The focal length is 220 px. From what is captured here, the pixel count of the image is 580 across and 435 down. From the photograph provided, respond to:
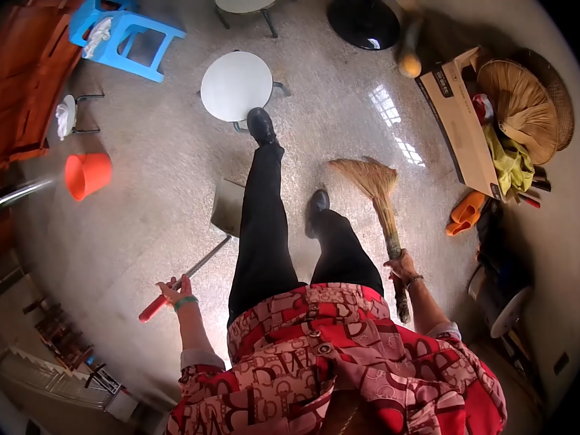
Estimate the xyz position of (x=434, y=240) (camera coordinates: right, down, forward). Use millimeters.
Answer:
(811, 128, 1052)

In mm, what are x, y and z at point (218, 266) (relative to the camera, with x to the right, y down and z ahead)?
(-424, 293, 1266)

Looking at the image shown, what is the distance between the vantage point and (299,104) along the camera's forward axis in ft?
3.040

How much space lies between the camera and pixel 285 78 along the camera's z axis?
34.94 inches

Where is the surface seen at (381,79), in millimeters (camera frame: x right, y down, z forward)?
(440, -632, 831)

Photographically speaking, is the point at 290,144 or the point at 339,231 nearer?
the point at 339,231

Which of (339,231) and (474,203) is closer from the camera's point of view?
(339,231)

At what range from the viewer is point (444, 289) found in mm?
1134

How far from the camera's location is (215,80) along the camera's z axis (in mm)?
671

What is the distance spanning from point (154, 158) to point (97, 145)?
59.2 cm

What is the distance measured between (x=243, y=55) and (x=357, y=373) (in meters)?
0.884

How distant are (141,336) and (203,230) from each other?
5.312ft

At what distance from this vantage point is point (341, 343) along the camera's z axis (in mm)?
202

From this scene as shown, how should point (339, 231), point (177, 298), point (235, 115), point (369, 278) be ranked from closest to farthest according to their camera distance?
1. point (177, 298)
2. point (369, 278)
3. point (339, 231)
4. point (235, 115)

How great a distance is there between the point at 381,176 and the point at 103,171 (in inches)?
61.47

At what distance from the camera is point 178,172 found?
3.646ft

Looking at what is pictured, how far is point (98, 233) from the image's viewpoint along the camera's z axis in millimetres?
1384

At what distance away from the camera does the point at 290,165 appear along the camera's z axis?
102.9cm

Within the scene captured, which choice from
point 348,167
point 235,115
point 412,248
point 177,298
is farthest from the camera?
point 412,248

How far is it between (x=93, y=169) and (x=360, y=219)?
157.9 centimetres

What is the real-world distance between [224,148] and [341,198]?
62.3cm

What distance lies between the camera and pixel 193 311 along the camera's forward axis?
1.436 feet

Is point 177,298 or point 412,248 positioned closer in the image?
point 177,298
